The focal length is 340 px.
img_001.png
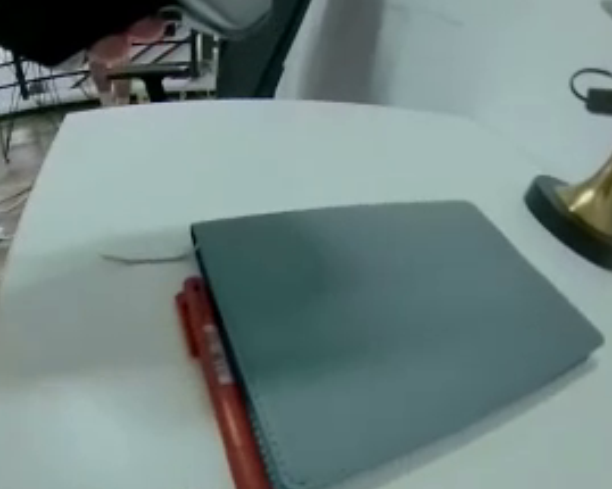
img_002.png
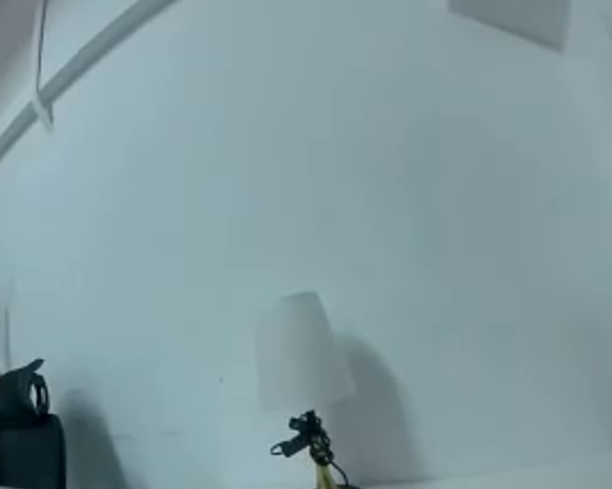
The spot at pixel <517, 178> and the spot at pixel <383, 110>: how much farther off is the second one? Relative to the camera, the spot at pixel <383, 110> is deeper than the spot at pixel <517, 178> by 0.109 meters.
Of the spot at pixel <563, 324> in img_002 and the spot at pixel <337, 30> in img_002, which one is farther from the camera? From the camera's viewpoint, the farther of the spot at pixel <337, 30> in img_002 and the spot at pixel <563, 324> in img_002 is the spot at pixel <337, 30> in img_002.
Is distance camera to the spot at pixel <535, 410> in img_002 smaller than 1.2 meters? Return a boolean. True
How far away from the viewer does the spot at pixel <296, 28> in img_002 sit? The distance between the lens and the spot at pixel <296, 28> in img_002 is 0.818 meters.
